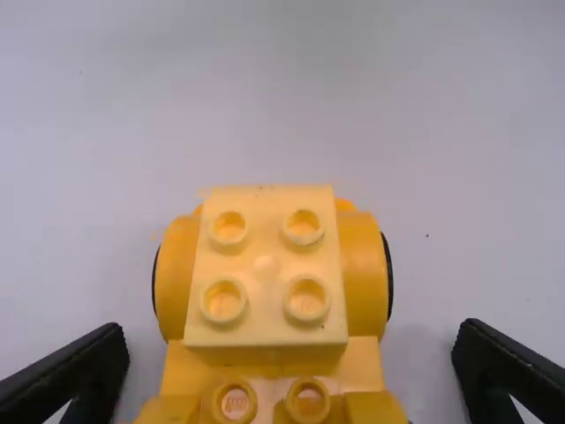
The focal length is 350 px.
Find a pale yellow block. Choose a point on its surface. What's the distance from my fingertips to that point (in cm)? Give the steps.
Where the fingertips would meet: pixel (291, 340), depth ≈ 9.5 cm
Pale yellow block: pixel (267, 340), depth ≈ 6.7 cm
Forward = object depth - fingertip depth = 6.7 - 9.5 = -2.8 cm
Right of the fingertips ≈ -0.5 cm
Down from the fingertips ≈ -1.0 cm
Total distance = √(forward² + right² + down²) = √((-2.8)² + (-0.5)² + (-1.0)²) = 3.0 cm
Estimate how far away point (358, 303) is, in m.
0.080
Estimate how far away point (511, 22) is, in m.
0.198
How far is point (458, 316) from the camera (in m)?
0.106
